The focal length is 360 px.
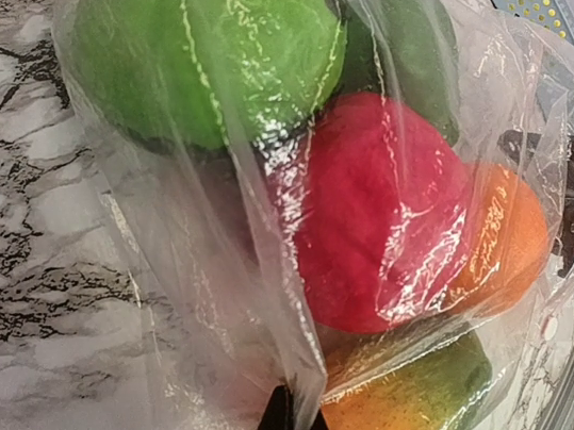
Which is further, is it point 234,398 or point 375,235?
point 234,398

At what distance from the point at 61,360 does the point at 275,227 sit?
0.276 feet

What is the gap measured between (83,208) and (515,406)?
1.136 feet

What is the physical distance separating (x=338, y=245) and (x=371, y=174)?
0.067 ft

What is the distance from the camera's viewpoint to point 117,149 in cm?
11.4

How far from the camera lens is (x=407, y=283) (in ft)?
0.313

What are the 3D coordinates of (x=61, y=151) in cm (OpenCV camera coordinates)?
(-7.8, -2.2, 10.6)

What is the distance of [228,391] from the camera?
0.390 feet

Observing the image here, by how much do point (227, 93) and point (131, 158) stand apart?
53 millimetres

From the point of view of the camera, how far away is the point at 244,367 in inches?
4.65

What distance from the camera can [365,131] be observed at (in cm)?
9.4

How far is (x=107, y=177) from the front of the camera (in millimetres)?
113

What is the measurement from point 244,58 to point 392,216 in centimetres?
5.5

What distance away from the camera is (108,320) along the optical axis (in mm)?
107

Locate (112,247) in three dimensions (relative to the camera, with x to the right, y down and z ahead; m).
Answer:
(-0.059, 0.011, 0.112)

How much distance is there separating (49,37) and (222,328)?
0.128 meters

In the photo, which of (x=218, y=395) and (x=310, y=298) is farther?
(x=218, y=395)

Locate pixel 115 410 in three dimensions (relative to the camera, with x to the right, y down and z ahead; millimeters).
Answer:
(-59, 67, 102)

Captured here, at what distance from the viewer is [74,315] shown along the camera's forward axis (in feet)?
0.331

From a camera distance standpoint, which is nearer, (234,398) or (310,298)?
(310,298)

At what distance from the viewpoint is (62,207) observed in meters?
0.104
